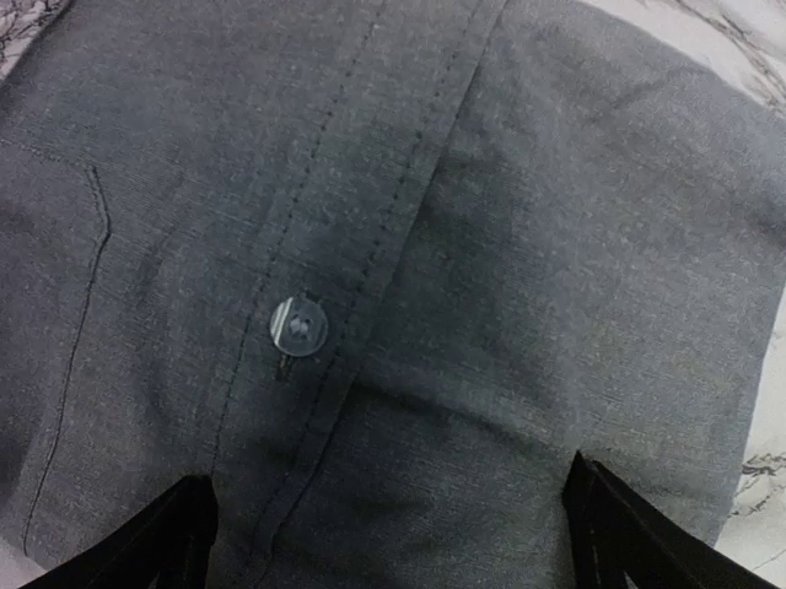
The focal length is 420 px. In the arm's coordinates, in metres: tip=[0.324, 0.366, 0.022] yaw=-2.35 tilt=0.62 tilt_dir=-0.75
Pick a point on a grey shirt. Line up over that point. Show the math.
Grey shirt: at (528, 246)
Going straight down, the gripper lands at: (387, 505)
Error right in the image ≈ 0.036 m
Error up in the image ≈ 0.064 m
Image right, in the arm's axes = (cos(yaw), sin(yaw)) = (cos(-2.35), sin(-2.35)) = (-0.703, -0.711)
Image up, in the arm's axes = (-sin(yaw), cos(yaw)) = (0.711, -0.703)
Move = error right × image right + error up × image up = 0.036 × (-0.703, -0.711) + 0.064 × (0.711, -0.703) = (0.020, -0.071) m
New position = tip + move = (0.324, 0.366) + (0.020, -0.071) = (0.344, 0.295) m
Distance to move = √(0.020² + (-0.071)²) = 0.074 m
Lined up before moving (within 0.02 m)? 0.074 ≥ 0.02, so no
